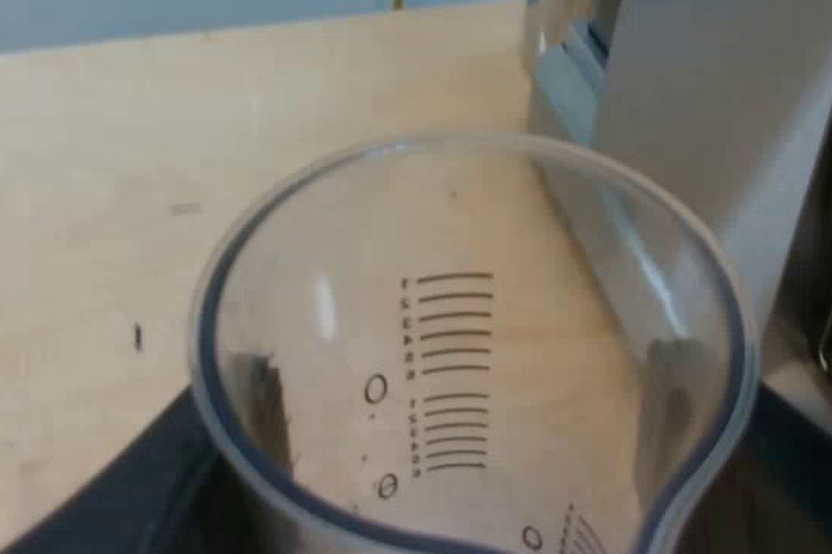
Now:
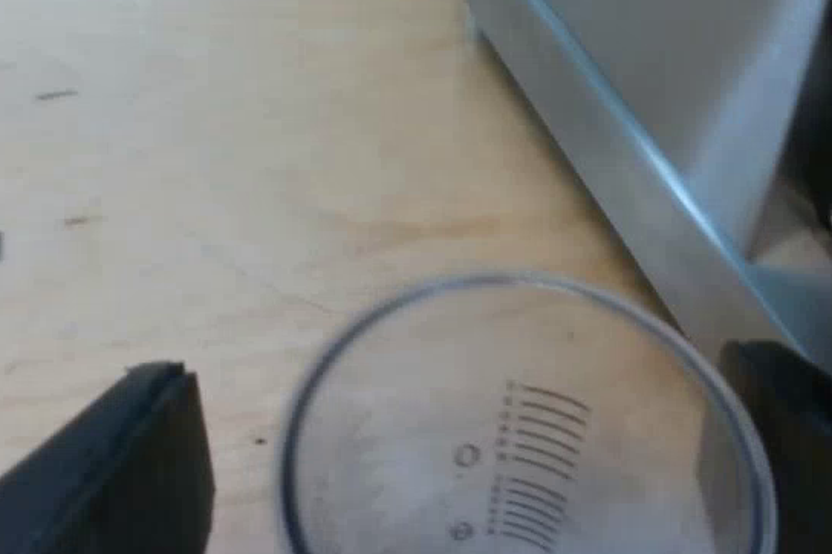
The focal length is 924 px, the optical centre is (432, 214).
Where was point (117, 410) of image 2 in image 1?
on the gripper
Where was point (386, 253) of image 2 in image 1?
hidden
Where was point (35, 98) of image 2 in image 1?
[168, 210]
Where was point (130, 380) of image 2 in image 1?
on the gripper
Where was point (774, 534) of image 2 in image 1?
on the gripper
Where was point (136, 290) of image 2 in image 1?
hidden
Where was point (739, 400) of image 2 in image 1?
on the gripper
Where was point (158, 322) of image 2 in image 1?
hidden
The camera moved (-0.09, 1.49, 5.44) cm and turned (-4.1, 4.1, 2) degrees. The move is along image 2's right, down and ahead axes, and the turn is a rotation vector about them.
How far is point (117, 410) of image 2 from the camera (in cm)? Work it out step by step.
In image 1: it moves with the camera, so can't triangulate
Depth by eye ≈ 10.1 cm
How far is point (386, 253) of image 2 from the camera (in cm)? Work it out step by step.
In image 1: hidden, so can't triangulate
Depth by eye ≈ 27.3 cm
